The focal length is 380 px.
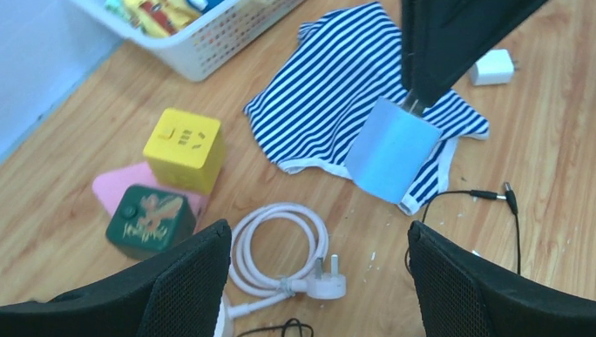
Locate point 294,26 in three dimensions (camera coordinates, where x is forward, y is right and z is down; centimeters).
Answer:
(57.9, -0.4, -21.6)

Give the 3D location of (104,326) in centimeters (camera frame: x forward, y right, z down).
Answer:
(6.4, -3.3, 2.7)

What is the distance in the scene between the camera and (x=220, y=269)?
0.13 metres

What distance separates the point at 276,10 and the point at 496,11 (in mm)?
445

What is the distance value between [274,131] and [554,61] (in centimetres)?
37.2

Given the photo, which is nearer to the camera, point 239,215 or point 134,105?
point 239,215

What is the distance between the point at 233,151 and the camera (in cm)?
46.9

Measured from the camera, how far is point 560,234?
0.35 m

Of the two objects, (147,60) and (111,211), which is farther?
(147,60)

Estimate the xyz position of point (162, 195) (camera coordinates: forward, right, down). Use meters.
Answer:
(0.341, -0.120, 0.024)

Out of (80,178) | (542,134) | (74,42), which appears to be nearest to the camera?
(542,134)

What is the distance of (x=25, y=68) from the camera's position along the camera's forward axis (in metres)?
0.53

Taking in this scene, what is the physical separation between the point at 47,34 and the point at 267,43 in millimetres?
306

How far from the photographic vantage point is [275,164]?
44.6cm

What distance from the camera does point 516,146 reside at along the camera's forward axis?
411 mm

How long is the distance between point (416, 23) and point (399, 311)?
0.27 meters

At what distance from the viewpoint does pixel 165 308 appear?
0.09 metres

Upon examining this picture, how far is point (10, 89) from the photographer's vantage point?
0.53m

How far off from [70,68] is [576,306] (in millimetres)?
679

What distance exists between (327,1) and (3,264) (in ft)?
1.82

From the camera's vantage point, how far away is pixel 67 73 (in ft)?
1.92

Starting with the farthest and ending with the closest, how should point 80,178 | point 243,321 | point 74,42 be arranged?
point 74,42, point 80,178, point 243,321

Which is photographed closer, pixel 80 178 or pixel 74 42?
pixel 80 178
